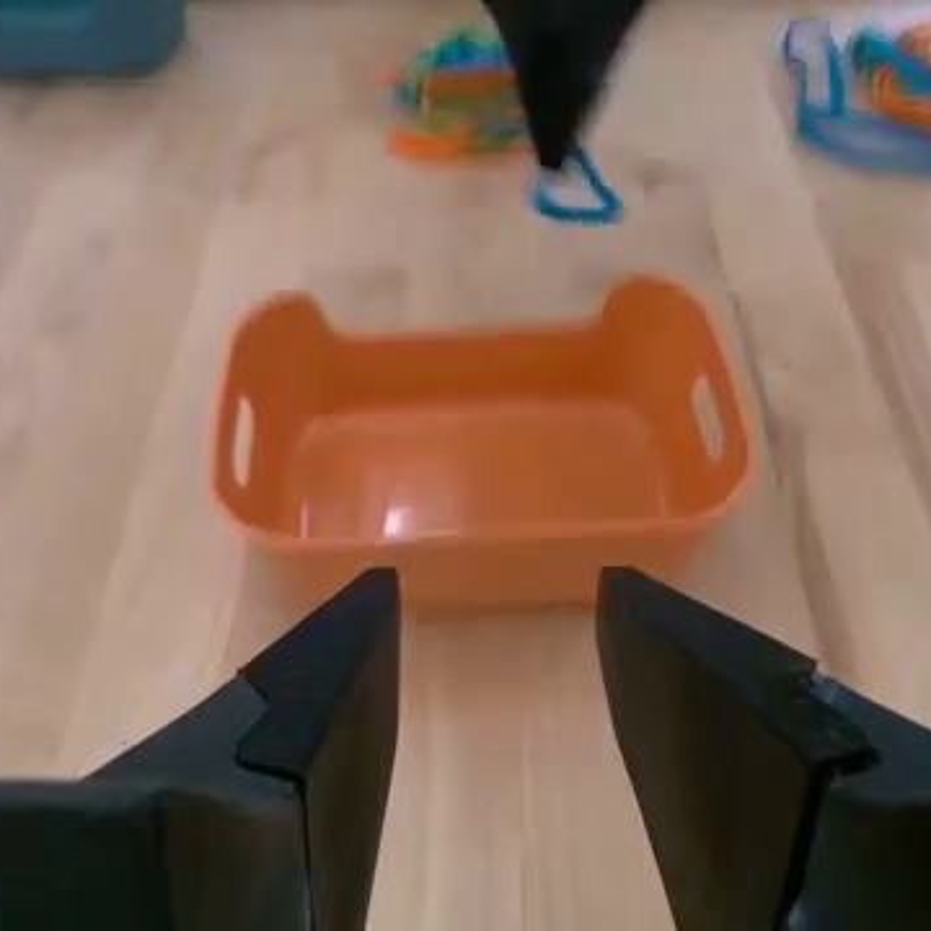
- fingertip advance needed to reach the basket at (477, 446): 19.6 centimeters
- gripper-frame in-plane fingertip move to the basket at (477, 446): right by 0.9 centimeters and down by 4.0 centimeters
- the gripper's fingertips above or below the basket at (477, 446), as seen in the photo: below
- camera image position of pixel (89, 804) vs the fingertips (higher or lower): lower
